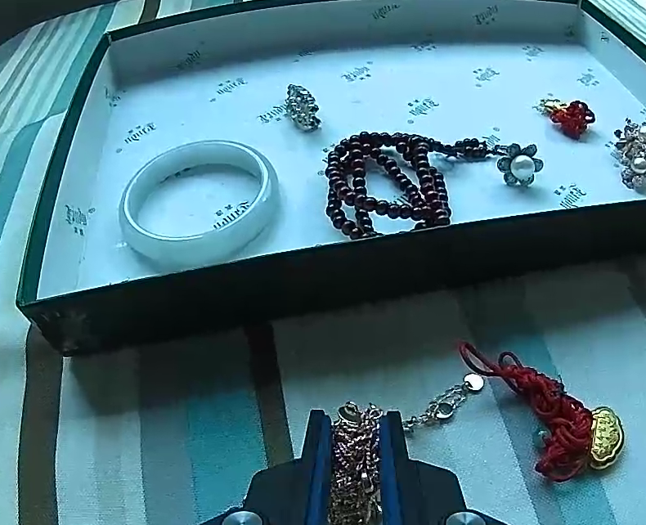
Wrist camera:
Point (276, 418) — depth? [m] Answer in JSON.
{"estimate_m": 0.154}
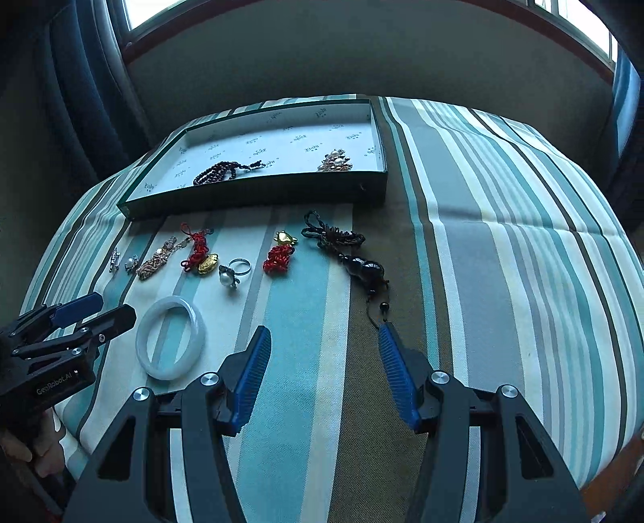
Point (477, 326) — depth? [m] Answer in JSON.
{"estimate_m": 0.140}
